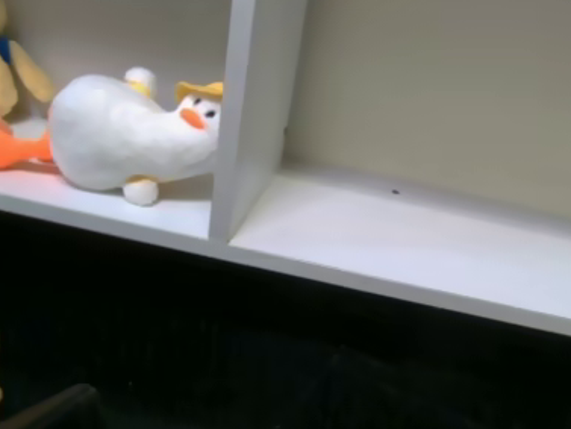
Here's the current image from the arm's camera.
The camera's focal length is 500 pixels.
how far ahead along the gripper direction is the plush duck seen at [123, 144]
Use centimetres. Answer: Approximately 23.6 cm.
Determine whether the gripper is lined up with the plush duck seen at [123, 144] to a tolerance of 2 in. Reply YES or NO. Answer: NO.
